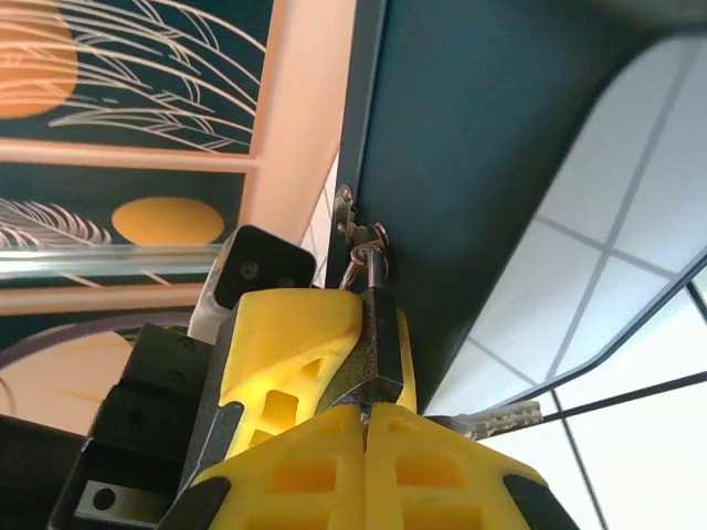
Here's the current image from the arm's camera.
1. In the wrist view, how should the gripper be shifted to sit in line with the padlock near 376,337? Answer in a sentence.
Move 0.3 centimeters to the right and 1.4 centimeters up to align with the padlock near 376,337.
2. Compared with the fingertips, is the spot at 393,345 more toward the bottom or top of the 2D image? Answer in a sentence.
The spot at 393,345 is closer to the top edge than the fingertips.
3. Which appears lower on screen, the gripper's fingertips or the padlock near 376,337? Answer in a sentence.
The gripper's fingertips are lower in the picture.
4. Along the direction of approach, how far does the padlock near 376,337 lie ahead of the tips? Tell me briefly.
1.5 centimeters in the pointing direction.
